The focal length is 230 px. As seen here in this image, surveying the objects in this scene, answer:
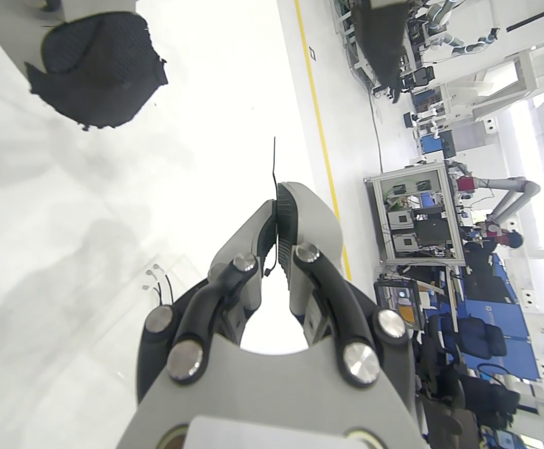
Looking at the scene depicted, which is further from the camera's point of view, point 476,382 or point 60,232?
point 476,382

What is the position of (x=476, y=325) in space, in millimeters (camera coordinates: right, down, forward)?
(2789, 1345, 3295)

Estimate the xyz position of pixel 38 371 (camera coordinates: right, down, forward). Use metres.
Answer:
(-0.172, 0.106, 0.186)

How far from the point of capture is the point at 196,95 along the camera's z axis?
30.8cm

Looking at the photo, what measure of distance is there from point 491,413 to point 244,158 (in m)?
4.000

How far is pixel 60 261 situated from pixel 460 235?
11.710 ft

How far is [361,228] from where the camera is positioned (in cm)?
283.8

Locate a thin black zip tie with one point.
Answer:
(274, 161)

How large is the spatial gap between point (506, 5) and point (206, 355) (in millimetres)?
6541

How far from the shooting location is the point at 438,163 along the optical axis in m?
2.690

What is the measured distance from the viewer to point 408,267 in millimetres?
3102

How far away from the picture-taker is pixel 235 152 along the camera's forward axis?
0.360 meters

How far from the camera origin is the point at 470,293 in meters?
2.610

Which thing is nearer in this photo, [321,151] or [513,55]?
[321,151]

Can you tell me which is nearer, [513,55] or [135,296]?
[135,296]

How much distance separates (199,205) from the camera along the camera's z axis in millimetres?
303

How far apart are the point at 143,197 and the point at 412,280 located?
321.6 cm

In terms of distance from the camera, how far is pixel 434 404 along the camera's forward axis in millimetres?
3052
